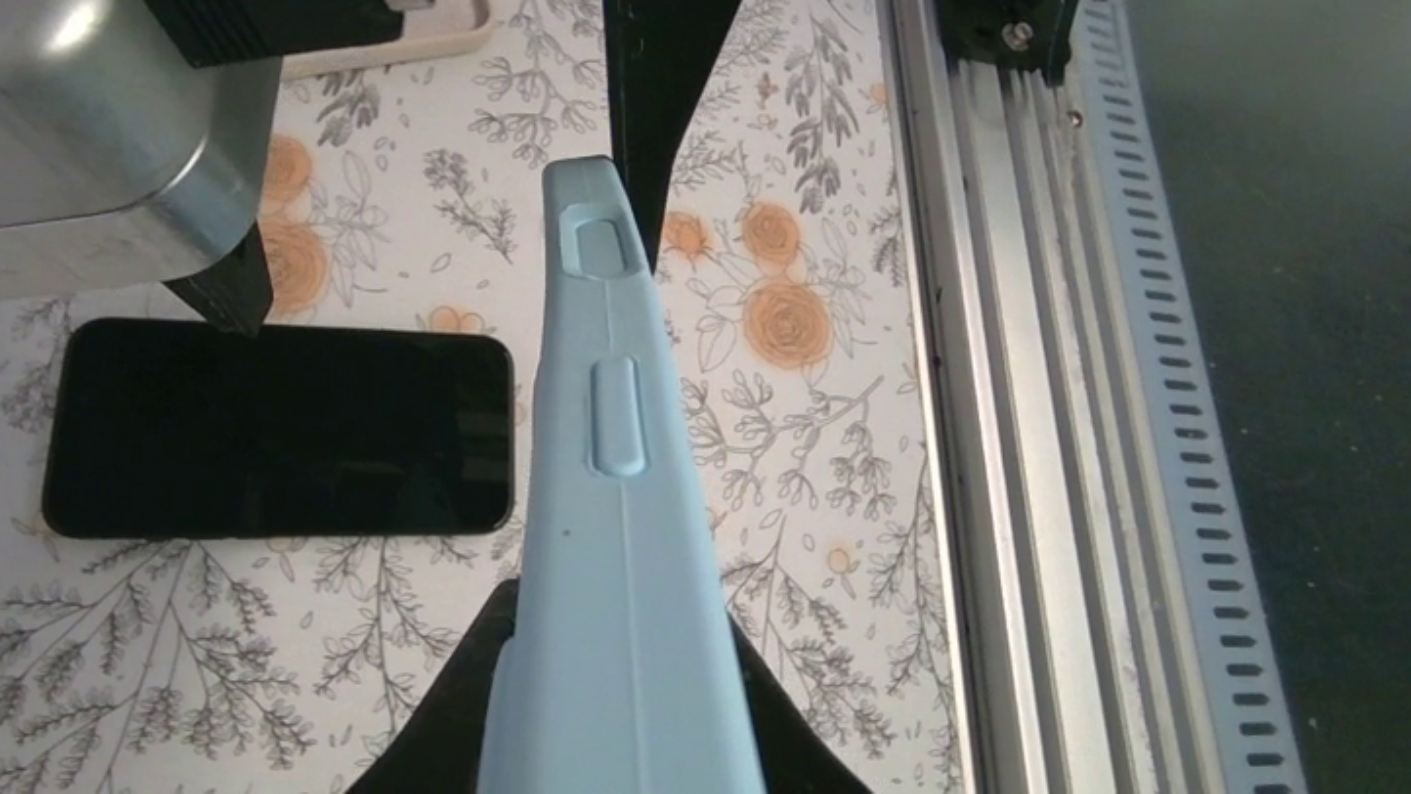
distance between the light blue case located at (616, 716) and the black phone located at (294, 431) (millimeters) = 253
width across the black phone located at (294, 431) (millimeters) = 70
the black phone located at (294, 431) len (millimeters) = 146
